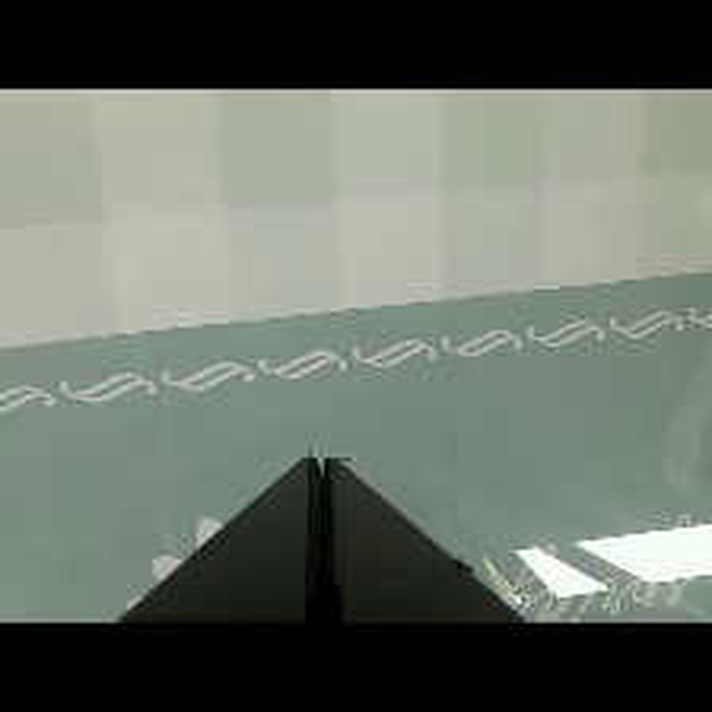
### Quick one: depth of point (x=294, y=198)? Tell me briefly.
The range from the camera to point (x=294, y=198) is 10.7in.

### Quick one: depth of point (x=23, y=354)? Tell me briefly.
The range from the camera to point (x=23, y=354) is 10.5in.

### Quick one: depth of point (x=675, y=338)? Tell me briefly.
The range from the camera to point (x=675, y=338) is 12.5in.

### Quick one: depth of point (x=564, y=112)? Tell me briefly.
The range from the camera to point (x=564, y=112) is 11.2in.

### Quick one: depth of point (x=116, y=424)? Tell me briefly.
The range from the camera to point (x=116, y=424) is 11.0in.

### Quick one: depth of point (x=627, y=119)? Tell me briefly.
The range from the camera to point (x=627, y=119) is 11.4in.

